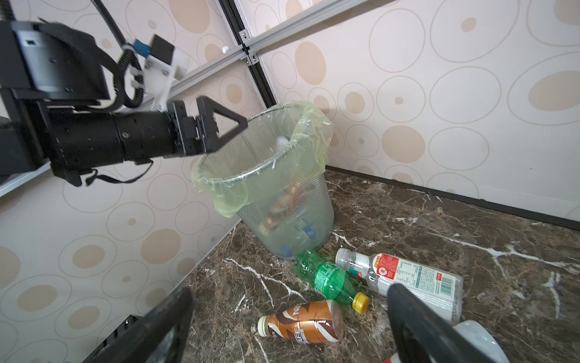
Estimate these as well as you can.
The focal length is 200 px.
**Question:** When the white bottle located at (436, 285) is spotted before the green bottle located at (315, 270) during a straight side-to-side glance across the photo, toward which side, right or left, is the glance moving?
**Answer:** Left

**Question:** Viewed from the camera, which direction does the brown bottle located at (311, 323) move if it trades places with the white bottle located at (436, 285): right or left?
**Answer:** Right

